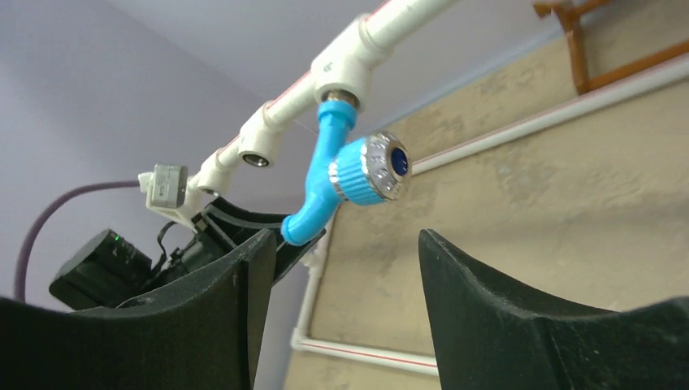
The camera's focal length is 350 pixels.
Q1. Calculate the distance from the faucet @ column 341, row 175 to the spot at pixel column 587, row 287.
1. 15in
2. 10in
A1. 1

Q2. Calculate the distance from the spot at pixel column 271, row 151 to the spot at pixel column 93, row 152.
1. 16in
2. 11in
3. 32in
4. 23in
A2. 4

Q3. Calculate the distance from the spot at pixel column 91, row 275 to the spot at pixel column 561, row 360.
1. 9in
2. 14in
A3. 2

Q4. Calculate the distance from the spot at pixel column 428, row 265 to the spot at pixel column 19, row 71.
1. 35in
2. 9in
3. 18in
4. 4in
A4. 1

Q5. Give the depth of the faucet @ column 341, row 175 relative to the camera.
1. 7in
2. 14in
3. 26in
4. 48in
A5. 1

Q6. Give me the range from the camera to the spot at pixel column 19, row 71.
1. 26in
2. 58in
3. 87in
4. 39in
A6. 1

